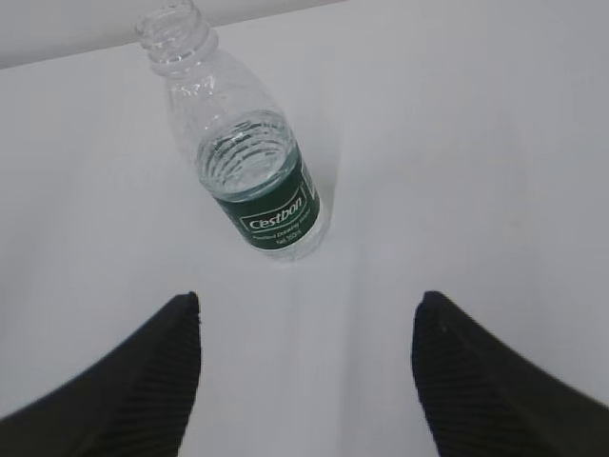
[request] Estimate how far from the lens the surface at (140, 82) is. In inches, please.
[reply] 19.5 in
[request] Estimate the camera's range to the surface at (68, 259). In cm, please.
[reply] 38.3 cm
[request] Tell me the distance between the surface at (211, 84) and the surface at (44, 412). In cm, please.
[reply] 17.4 cm
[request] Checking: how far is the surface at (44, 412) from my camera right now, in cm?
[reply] 7.0 cm
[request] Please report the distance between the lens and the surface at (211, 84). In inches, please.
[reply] 8.6 in
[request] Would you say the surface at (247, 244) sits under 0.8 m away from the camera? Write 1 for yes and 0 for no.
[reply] 1
